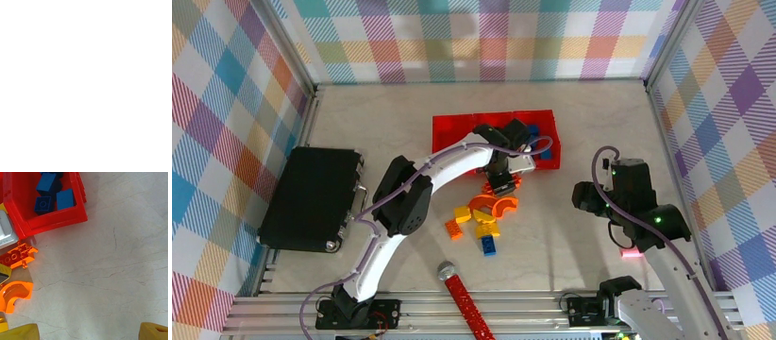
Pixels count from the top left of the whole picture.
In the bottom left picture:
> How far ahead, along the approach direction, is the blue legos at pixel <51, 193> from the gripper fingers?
Something like 27.8 centimeters.
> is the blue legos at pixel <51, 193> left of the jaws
Yes
